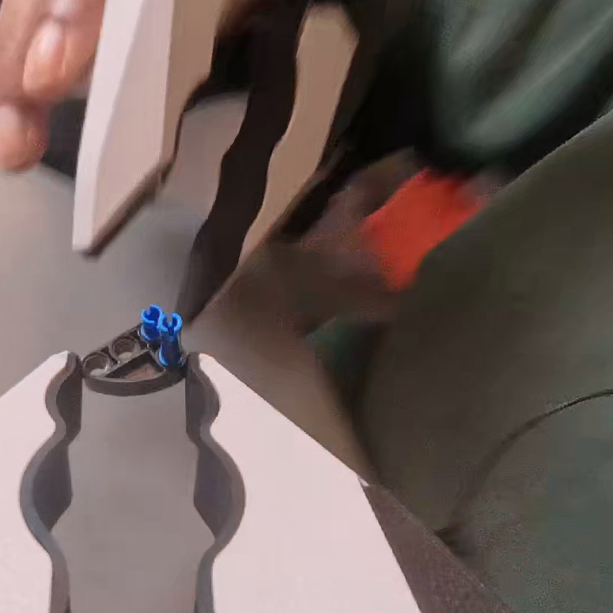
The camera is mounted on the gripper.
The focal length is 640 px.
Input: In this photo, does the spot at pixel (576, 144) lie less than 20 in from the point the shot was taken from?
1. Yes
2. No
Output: 1. Yes
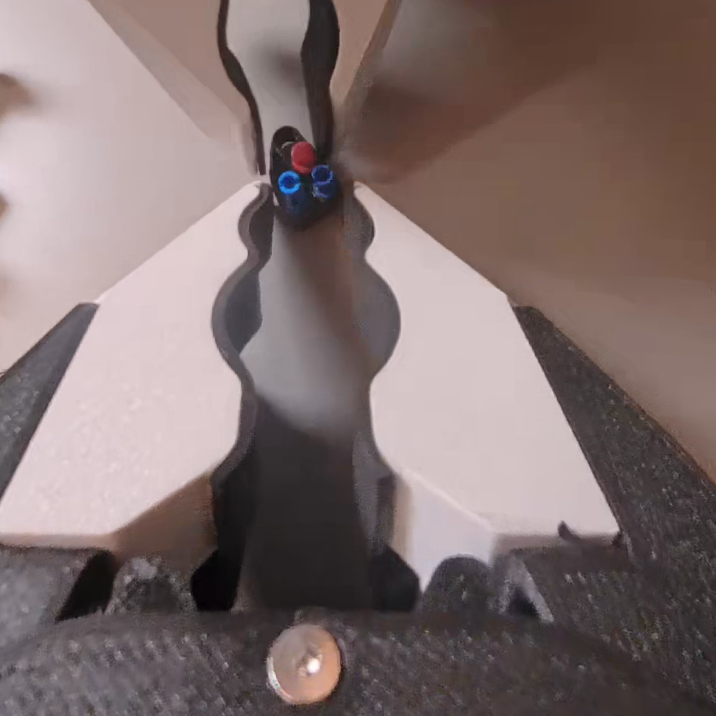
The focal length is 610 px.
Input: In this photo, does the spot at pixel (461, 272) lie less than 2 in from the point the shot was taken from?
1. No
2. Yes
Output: 1. No
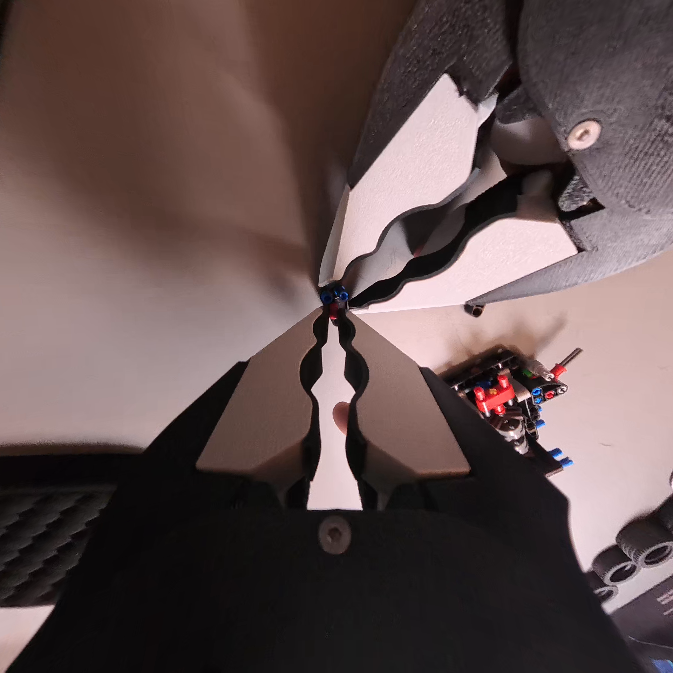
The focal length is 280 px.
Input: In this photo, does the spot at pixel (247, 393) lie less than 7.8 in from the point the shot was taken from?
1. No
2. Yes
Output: 2. Yes
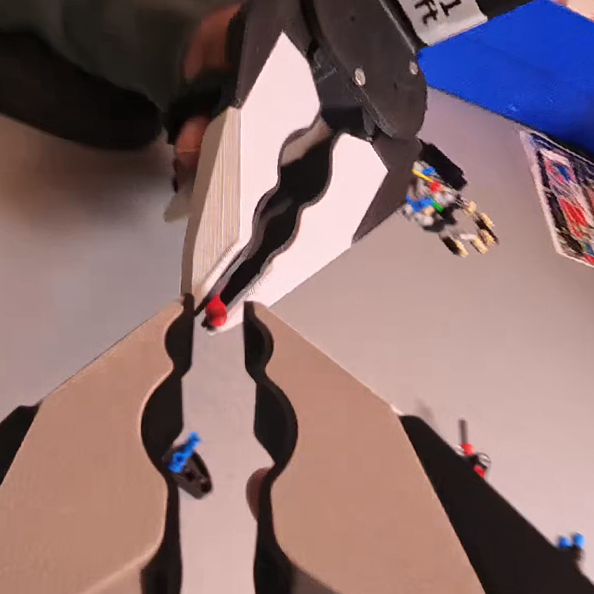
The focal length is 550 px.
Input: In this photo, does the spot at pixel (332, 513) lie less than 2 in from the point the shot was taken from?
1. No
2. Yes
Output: 1. No
